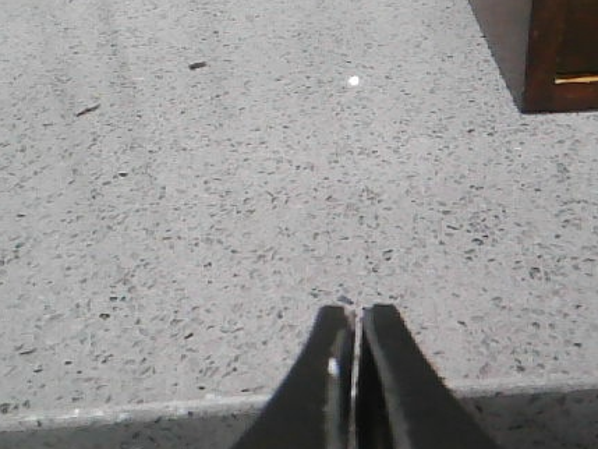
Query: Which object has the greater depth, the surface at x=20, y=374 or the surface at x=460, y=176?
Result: the surface at x=460, y=176
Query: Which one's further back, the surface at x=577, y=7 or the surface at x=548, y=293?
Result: the surface at x=577, y=7
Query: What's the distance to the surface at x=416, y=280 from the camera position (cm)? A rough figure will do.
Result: 20 cm
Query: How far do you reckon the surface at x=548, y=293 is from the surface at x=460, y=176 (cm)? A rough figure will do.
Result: 6 cm
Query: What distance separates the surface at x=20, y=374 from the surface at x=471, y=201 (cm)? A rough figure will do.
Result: 14 cm
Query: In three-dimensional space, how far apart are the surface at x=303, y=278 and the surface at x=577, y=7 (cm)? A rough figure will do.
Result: 13 cm
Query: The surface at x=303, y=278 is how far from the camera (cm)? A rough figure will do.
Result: 20 cm
